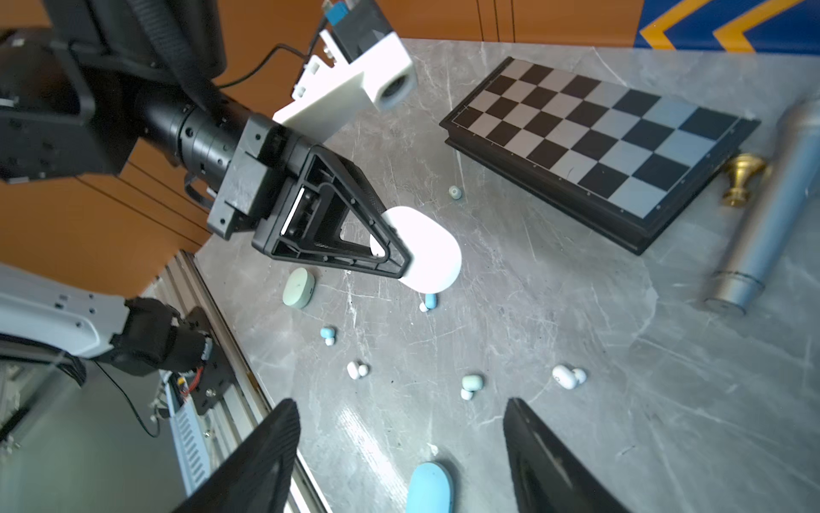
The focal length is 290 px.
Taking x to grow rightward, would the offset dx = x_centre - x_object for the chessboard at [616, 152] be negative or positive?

Negative

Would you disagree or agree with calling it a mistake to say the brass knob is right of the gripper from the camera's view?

Disagree

